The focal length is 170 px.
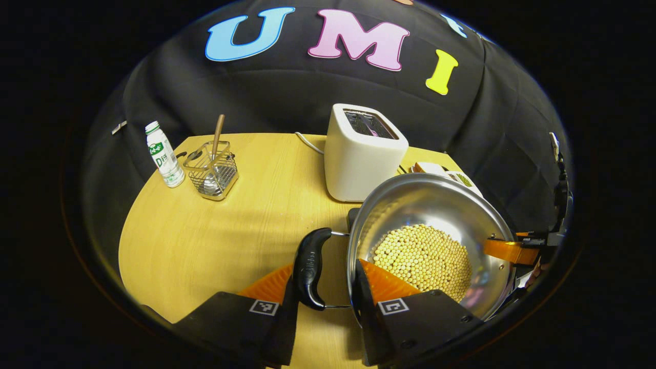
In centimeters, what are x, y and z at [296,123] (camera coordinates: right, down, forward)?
(-13.8, -28.6, 59.6)

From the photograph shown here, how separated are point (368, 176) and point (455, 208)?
16.8cm

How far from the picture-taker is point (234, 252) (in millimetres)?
226

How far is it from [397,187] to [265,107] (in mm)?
571

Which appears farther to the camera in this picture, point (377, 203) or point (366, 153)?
point (366, 153)

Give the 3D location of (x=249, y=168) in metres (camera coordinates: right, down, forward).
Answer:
(-0.204, -0.055, 0.378)

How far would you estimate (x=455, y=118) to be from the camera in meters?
0.609

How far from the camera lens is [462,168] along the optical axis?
740mm

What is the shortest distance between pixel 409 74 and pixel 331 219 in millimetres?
659

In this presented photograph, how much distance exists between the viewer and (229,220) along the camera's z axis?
0.268 metres

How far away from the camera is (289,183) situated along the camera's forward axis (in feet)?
1.203

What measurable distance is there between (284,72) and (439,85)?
2.113 feet

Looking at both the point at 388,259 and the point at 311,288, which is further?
the point at 388,259

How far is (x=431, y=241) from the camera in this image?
20.2 cm

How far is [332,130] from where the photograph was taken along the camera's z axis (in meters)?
0.323

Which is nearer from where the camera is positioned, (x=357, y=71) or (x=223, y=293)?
(x=223, y=293)

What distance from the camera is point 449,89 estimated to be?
18.53 inches
